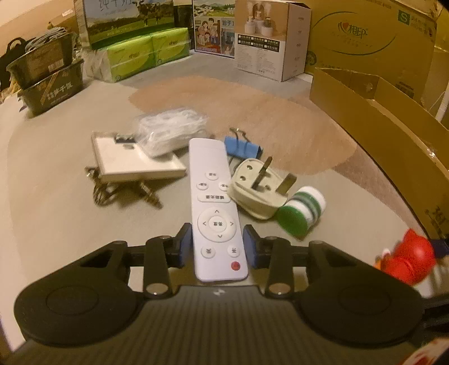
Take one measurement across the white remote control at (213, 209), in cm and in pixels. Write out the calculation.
Actual span ~ 3.6 cm
Opposite edges: (191, 211), (237, 208)
Span in pixels = sqrt((237 - 191)**2 + (211 - 208)**2) = 46 px
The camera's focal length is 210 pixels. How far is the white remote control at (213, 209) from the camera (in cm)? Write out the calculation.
Distance = focal length * actual span / span in pixels = 210 * 3.6 / 46 = 16.4 cm
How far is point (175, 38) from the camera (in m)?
0.488
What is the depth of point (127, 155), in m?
0.203
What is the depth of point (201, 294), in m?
0.059
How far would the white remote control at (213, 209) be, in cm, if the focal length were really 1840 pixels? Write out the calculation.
Distance = focal length * actual span / span in pixels = 1840 * 3.6 / 46 = 144.0 cm
